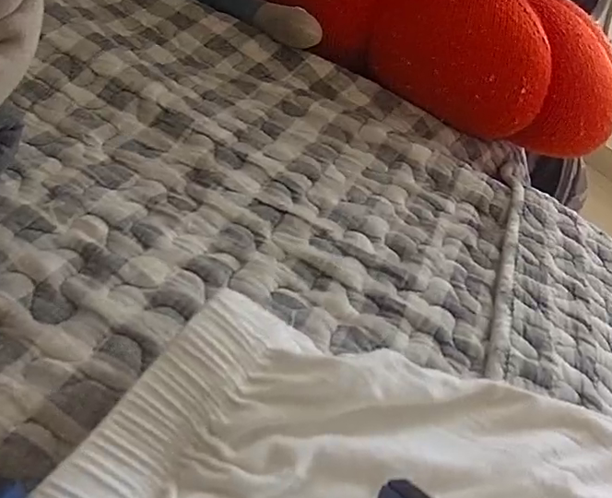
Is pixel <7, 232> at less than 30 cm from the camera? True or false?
True
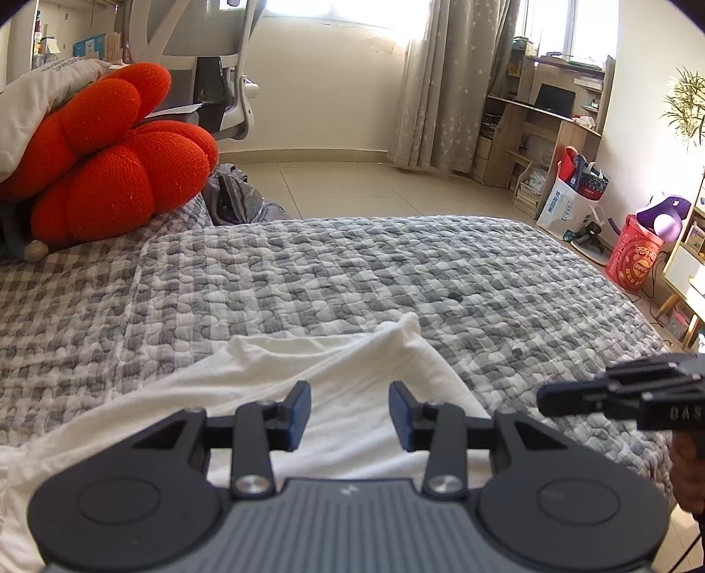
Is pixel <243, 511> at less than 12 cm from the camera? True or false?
True
